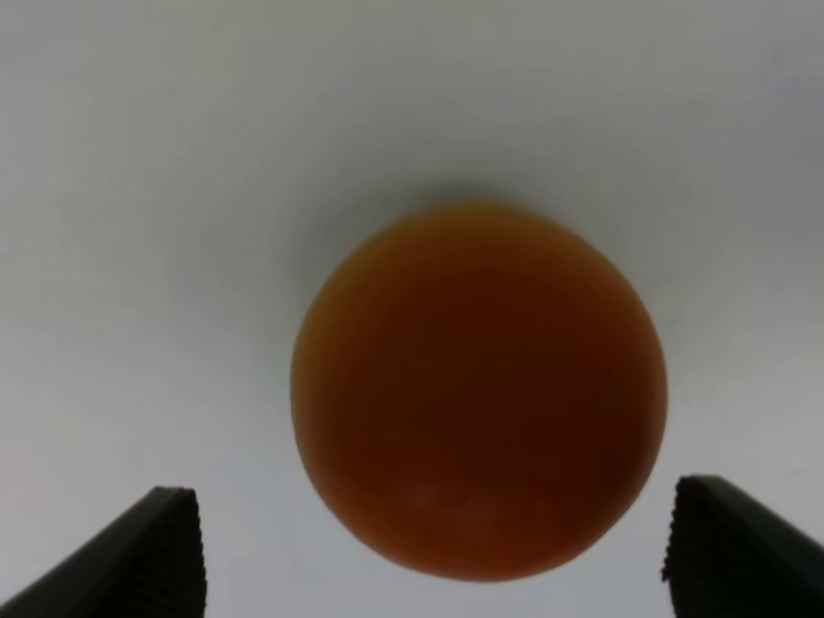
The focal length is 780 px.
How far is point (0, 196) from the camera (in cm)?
14.2
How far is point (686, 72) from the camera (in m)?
0.137
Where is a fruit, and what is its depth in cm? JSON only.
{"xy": [479, 401], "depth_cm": 11.2}
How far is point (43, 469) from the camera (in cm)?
16.4
